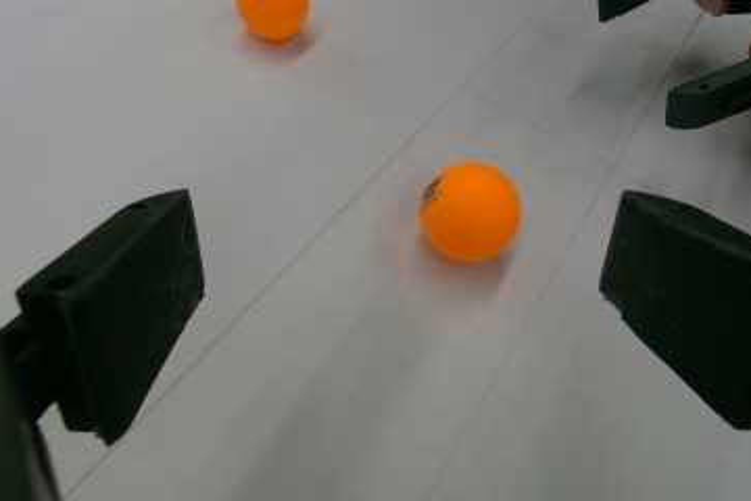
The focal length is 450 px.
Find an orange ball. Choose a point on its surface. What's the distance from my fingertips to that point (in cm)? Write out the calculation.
Where the fingertips would meet: at (393, 231), depth ≈ 10.8 cm
Orange ball: at (470, 211), depth ≈ 16.8 cm
Ahead = object depth − fingertip depth = 16.8 − 10.8 = 6.0 cm
Right of the fingertips ≈ 3.1 cm
Down from the fingertips ≈ -1.0 cm
Distance = √(ahead² + right² + down²) = √(6.0² + 3.1² + (-1.0)²) = 6.8 cm
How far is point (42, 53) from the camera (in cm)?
24.0
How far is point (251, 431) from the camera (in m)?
0.15
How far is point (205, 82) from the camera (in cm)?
23.9
